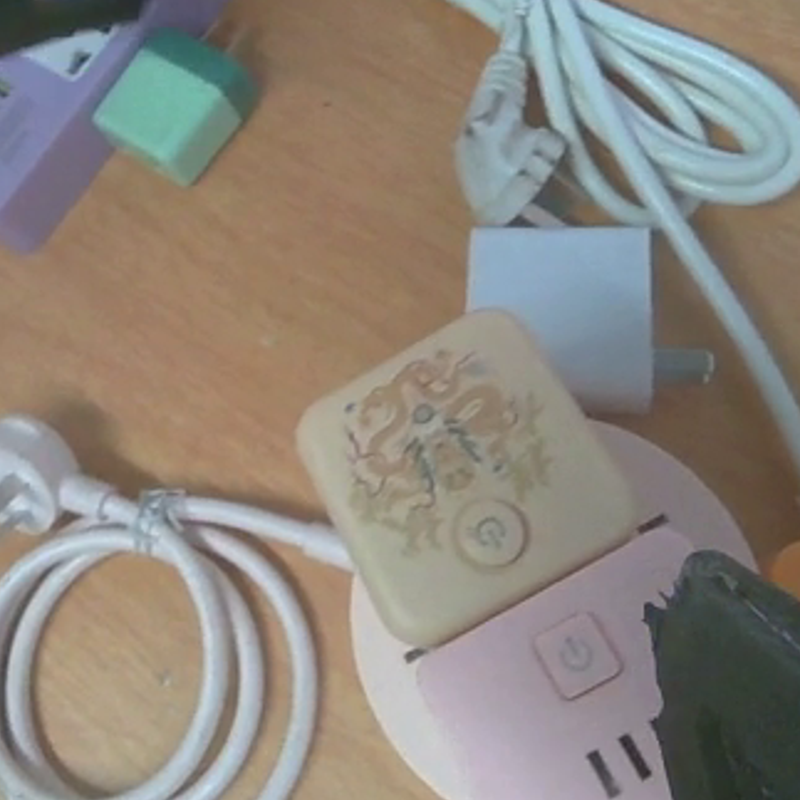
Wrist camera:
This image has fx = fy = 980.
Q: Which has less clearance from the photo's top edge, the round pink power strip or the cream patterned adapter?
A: the cream patterned adapter
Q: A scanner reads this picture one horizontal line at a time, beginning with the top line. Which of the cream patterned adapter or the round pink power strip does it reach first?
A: the cream patterned adapter
